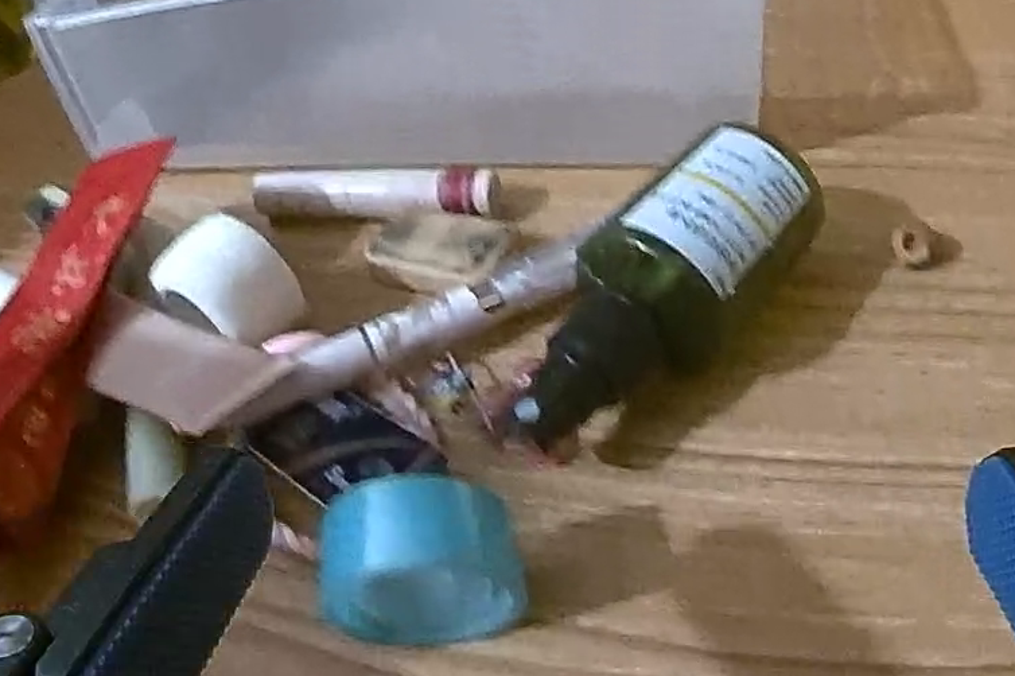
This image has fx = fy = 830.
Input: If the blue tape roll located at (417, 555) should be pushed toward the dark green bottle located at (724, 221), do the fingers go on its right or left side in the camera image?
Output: left
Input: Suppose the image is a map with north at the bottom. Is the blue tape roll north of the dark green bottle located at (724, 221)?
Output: yes
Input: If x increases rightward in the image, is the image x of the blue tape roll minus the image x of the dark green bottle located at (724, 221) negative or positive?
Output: negative
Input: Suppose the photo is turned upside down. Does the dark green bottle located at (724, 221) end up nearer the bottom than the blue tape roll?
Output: yes
